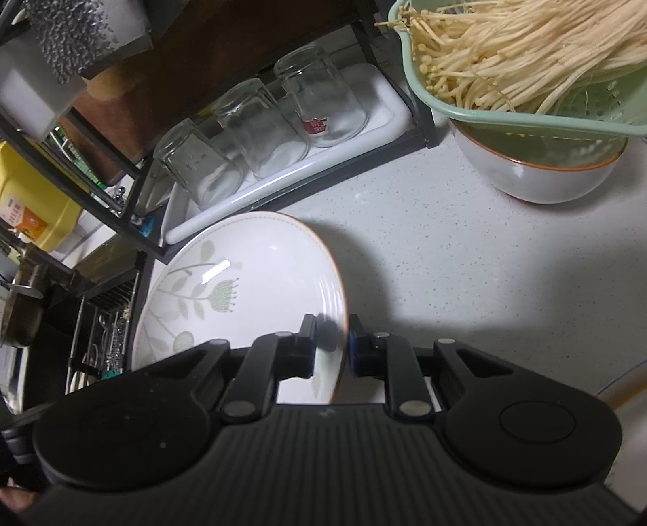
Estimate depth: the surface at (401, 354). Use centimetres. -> Its depth is about 8 cm.
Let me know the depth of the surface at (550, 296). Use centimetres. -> 14 cm.
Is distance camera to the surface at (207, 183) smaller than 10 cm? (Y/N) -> N
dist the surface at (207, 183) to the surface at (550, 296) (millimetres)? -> Best guess: 322 mm.
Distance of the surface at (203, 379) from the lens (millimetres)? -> Roughly 64 mm from the viewpoint.
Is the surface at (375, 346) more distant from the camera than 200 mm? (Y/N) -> N
